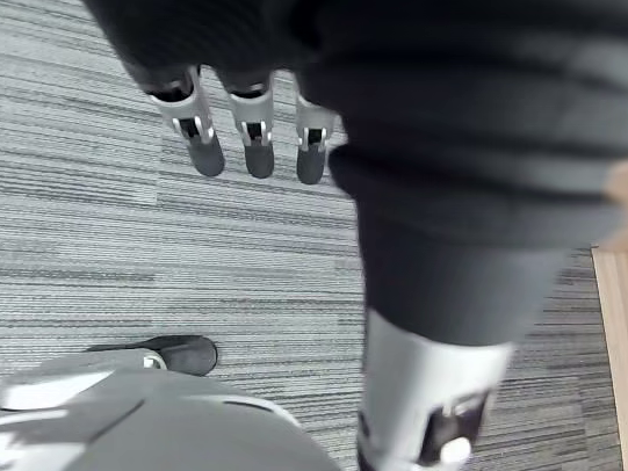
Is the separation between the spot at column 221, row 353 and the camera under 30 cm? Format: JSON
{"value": false}
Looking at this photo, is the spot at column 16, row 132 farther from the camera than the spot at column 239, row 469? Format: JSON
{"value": true}
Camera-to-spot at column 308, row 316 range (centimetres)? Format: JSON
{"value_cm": 64.4}
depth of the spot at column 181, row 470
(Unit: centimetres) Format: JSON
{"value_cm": 9.5}
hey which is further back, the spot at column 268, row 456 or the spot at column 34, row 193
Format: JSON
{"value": "spot at column 34, row 193"}
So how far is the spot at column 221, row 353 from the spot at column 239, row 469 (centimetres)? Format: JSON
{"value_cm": 51.8}
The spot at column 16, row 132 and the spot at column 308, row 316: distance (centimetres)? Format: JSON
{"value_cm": 54.7}
